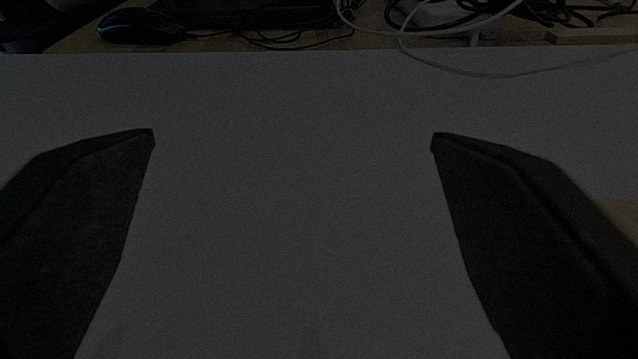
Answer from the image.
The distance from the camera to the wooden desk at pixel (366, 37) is 463 millimeters.
